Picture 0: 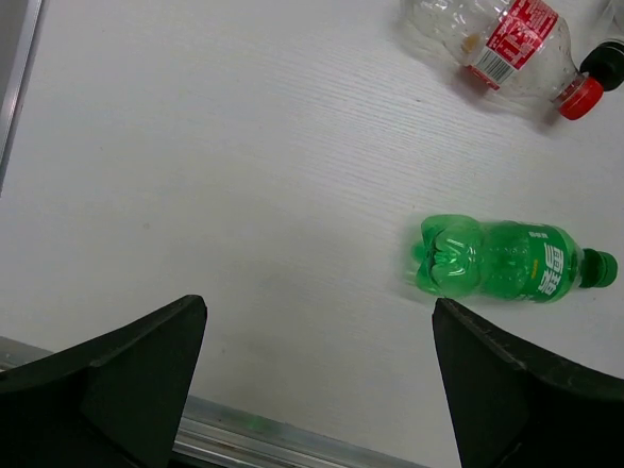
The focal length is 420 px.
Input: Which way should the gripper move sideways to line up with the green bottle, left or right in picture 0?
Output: right
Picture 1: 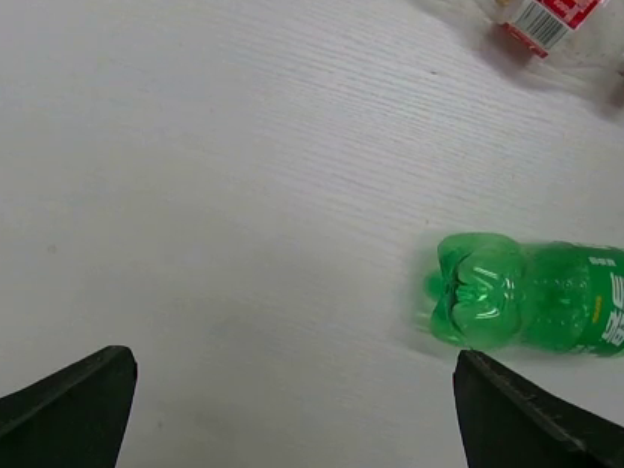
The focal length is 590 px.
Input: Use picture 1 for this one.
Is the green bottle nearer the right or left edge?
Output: right
